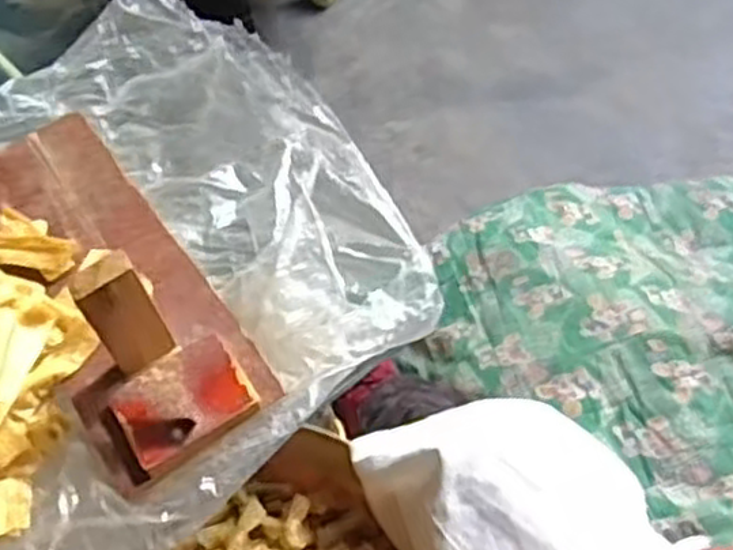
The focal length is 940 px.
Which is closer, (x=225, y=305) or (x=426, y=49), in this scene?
(x=225, y=305)

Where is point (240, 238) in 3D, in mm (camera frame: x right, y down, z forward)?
(-94, -27, 698)

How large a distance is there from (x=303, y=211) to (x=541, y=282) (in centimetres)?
49.7

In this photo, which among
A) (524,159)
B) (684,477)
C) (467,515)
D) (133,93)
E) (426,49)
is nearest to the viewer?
(467,515)

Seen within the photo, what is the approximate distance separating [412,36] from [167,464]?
1082 mm

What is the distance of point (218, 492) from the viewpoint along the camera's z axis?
1.896ft

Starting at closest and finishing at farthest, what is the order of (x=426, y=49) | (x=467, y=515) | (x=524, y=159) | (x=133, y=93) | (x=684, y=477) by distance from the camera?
1. (x=467, y=515)
2. (x=133, y=93)
3. (x=684, y=477)
4. (x=524, y=159)
5. (x=426, y=49)

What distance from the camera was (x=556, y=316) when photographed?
39.93 inches

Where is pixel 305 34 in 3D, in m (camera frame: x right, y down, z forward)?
(-0.103, -0.404, 1.582)

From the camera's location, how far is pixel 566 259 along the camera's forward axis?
1081 millimetres

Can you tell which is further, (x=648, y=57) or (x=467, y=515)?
(x=648, y=57)

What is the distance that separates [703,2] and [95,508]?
1.253 metres

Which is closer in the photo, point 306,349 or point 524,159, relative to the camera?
point 306,349

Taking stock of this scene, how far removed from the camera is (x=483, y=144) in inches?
53.26

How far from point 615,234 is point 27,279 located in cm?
73.5

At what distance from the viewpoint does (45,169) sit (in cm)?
75.9

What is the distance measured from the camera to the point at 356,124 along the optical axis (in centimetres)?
145.2

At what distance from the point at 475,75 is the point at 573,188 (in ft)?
0.996

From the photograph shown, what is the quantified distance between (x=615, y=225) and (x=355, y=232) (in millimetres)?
606

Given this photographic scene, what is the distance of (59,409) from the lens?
624 mm

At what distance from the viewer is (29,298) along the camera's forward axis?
0.658 m

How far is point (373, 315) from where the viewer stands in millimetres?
632

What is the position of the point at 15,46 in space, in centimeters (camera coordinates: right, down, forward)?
(-61.6, -40.0, 166.3)
